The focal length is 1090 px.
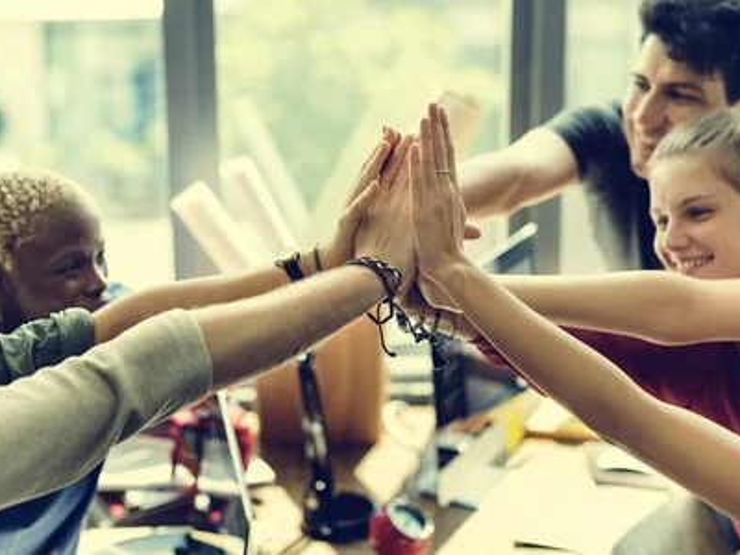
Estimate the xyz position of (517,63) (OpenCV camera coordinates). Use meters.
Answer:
(0.32, -0.47, 2.40)

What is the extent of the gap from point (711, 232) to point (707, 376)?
0.74 feet

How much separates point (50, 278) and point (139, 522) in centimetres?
48

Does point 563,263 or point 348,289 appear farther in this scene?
point 563,263

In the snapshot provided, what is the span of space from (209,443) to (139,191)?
2.64 ft

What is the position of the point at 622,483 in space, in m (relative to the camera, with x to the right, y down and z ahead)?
(0.46, 0.38, 1.99)

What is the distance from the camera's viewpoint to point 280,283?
1461 millimetres

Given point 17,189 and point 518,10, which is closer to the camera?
point 17,189

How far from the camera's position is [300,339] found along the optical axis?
1.15 metres

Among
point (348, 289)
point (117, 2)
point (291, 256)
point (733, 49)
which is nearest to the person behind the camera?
point (348, 289)

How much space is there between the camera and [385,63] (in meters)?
2.46

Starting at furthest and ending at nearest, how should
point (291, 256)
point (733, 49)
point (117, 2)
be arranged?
point (117, 2) → point (733, 49) → point (291, 256)

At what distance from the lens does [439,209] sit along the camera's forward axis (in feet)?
4.39

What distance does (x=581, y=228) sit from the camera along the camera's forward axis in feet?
8.09

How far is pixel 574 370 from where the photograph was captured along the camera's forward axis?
1157mm

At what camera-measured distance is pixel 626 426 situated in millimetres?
1134

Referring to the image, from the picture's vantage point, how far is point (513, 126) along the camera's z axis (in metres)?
2.43

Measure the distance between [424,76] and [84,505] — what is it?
1298 mm

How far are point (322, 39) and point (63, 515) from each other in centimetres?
131

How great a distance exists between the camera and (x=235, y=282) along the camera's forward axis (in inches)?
57.6

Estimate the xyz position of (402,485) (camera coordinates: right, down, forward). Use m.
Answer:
(0.06, 0.38, 1.97)

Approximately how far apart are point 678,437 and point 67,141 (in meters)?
1.73

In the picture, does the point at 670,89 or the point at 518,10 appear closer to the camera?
the point at 670,89
